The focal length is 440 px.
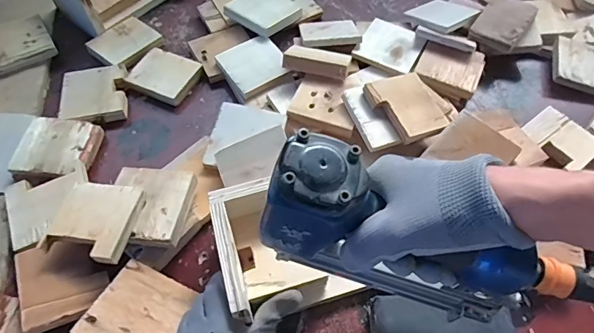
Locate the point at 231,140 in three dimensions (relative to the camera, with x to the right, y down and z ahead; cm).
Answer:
(-8.3, -3.3, 55.9)

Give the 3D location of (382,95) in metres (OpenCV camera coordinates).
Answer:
(0.107, -0.089, 0.545)

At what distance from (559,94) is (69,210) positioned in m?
0.68

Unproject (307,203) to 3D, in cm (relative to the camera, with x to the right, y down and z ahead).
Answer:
(0.7, 2.3, 27.8)

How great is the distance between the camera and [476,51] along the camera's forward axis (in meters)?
0.64

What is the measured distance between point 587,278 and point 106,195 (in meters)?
0.46

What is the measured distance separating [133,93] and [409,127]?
1.296 ft

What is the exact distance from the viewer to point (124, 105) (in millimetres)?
616

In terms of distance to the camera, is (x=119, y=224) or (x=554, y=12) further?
(x=554, y=12)

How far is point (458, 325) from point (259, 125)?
1.059 ft

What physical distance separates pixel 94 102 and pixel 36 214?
0.560 ft

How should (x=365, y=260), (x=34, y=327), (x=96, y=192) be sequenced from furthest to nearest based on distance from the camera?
1. (x=96, y=192)
2. (x=34, y=327)
3. (x=365, y=260)

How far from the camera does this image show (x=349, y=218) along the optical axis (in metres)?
0.29

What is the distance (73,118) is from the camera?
0.60 m

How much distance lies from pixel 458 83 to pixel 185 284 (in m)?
0.45

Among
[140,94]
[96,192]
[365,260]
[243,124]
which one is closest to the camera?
[365,260]

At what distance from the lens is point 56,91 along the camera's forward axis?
2.094ft

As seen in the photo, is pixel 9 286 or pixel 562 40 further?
pixel 562 40

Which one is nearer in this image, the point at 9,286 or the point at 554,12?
the point at 9,286

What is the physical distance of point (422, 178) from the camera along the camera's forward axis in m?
0.29

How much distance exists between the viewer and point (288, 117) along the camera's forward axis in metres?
0.57

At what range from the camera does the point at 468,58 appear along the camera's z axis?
63.5 cm

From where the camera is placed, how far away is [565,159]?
569mm
